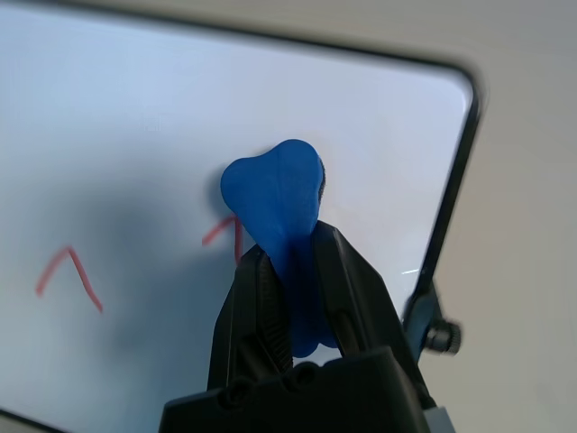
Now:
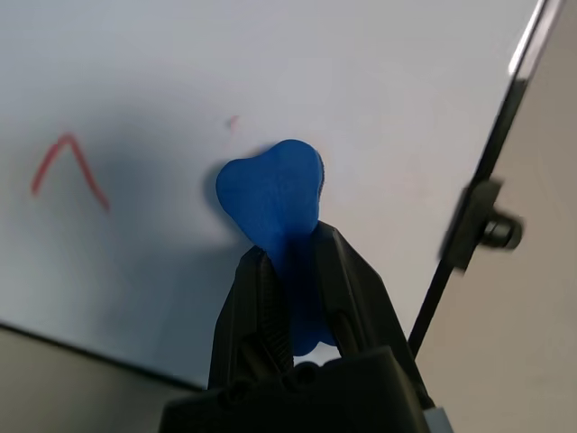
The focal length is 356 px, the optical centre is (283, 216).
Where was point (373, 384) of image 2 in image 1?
on the gripper
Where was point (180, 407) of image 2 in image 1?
on the gripper
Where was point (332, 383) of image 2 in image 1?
on the gripper
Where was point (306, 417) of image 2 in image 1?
on the gripper
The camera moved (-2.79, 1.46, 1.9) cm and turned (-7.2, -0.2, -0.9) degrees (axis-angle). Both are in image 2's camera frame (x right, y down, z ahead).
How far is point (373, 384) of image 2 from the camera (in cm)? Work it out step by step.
Same point in image 1: it moves with the camera, so can't triangulate
Estimated depth: about 6.0 cm
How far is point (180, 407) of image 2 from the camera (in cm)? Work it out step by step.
Same point in image 1: it moves with the camera, so can't triangulate
Estimated depth: about 6.9 cm
